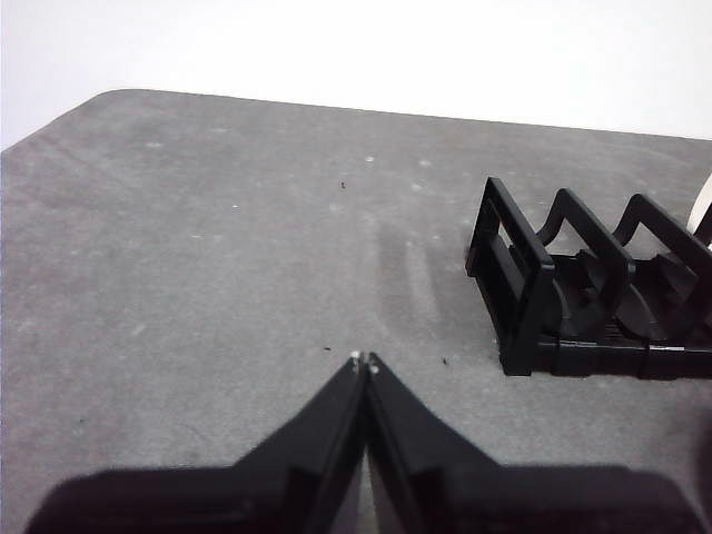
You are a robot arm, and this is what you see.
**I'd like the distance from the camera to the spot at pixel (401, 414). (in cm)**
~9.5 cm.

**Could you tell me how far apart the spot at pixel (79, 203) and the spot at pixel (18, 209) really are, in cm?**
~4.5 cm.

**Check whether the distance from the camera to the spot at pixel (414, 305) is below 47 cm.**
Yep.

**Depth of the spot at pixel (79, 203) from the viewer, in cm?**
~42.9 cm.

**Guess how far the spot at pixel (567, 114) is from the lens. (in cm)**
~75.5 cm.

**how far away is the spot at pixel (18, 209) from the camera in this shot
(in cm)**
~41.2 cm.

